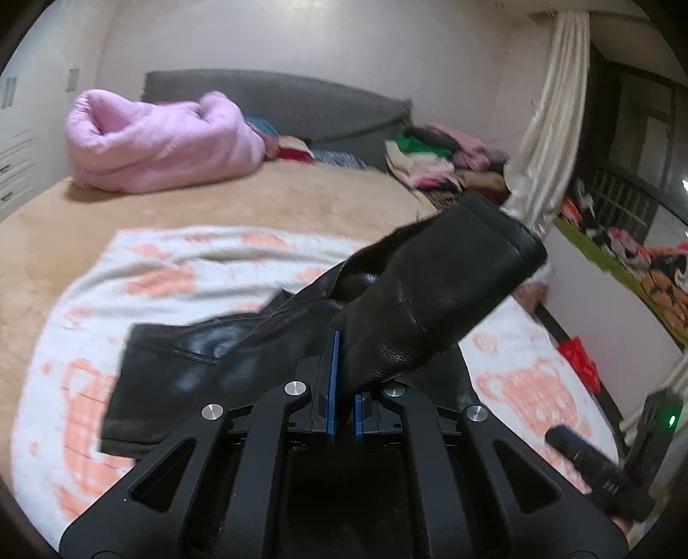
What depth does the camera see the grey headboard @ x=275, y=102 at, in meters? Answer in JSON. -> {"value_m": 1.574}
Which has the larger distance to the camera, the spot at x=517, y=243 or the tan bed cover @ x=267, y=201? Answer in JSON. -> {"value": "tan bed cover @ x=267, y=201"}
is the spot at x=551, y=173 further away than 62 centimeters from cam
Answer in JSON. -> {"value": true}
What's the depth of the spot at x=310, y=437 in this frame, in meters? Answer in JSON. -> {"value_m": 0.062}
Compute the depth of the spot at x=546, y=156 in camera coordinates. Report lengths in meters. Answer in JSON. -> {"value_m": 1.314}
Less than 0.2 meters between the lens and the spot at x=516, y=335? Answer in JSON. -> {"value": false}
